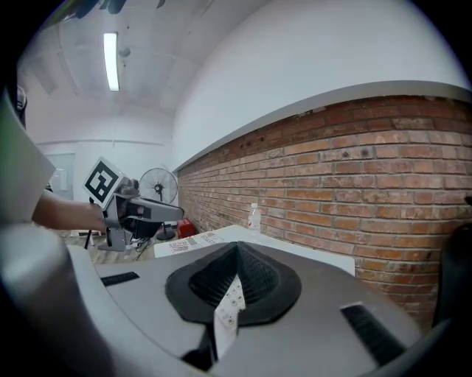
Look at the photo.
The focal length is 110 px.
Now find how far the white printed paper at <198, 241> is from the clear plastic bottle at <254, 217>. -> 12.8 in
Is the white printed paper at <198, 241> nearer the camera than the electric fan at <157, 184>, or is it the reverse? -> the white printed paper
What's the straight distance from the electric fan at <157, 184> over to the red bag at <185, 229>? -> 49.9 in
